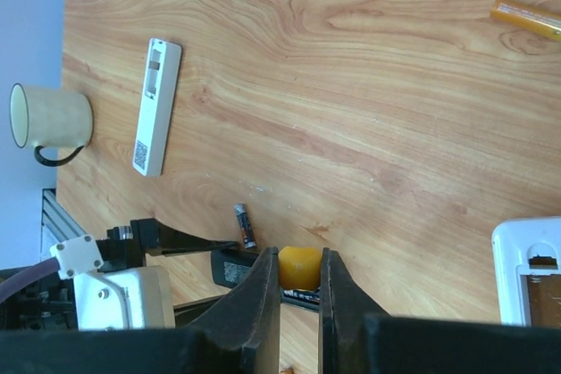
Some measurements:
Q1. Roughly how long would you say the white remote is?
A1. 5.8 inches

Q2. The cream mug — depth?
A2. 20.6 inches

